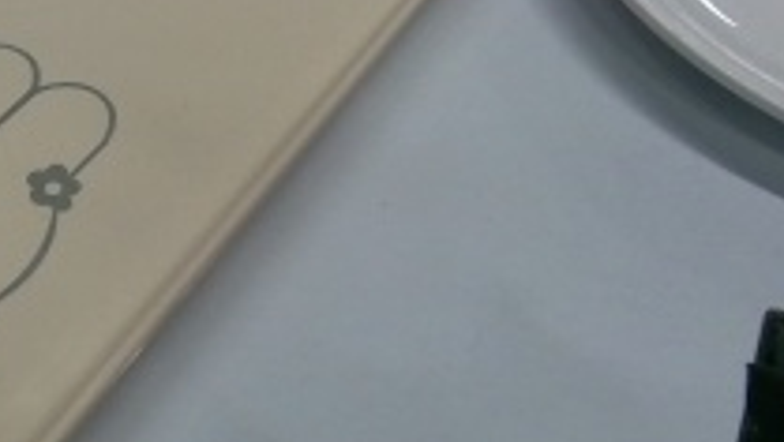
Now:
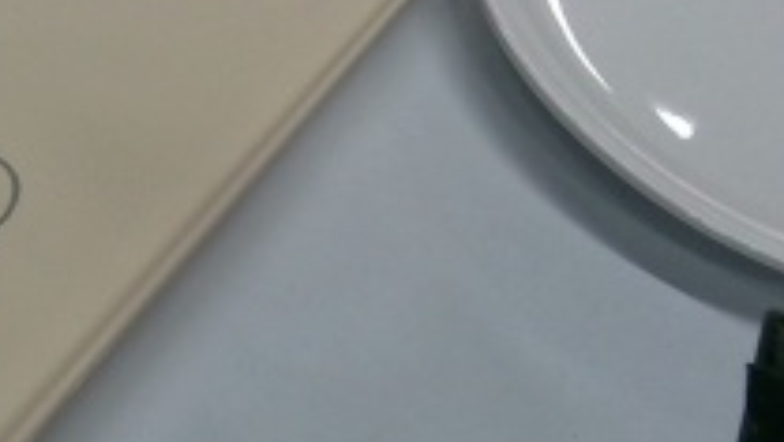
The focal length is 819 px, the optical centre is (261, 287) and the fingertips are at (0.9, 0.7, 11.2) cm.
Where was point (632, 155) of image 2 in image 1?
[738, 66]
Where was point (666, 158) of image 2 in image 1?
[775, 67]
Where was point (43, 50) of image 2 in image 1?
out of view
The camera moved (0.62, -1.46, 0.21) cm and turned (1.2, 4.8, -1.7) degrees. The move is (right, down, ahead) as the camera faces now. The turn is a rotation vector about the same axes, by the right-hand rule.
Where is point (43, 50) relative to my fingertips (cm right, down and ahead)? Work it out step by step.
Same point in image 1: out of view, so can't triangulate
Estimated depth: about 20.9 cm
Right of the camera = (x - centre x) * depth / focal length = (43 - 261) * 20.9 / 819 = -5.6 cm
Down from the camera = (y - centre y) * depth / focal length = (50 - 287) * 20.9 / 819 = -6.0 cm
Offset = (right, down, depth) - fingertips = (-5.6, -6.0, 20.9) - (0.9, 0.7, 11.2) = (-6.5, -6.7, 9.7) cm
If I closed now, would that point be between the fingertips? no
